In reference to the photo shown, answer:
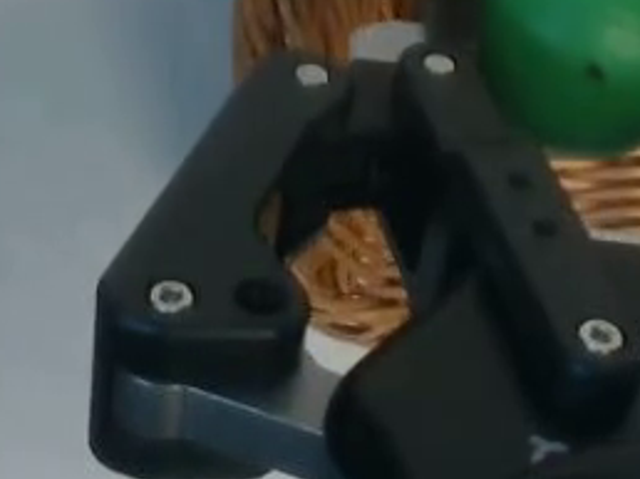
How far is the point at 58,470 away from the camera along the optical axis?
0.490 metres

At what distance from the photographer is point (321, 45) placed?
0.324 m

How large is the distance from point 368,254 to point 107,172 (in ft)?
0.279

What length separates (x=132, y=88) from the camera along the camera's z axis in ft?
1.288

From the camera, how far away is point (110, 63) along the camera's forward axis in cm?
38.8

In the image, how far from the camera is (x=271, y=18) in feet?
1.012

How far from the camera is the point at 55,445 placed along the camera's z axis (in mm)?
483

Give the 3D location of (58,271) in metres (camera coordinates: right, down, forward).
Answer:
(-0.074, 0.009, 0.435)

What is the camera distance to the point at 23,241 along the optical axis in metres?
0.429

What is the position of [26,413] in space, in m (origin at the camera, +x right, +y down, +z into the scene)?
(-0.091, 0.054, 0.474)

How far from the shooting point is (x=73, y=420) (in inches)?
18.73

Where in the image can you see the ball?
(596, 18)
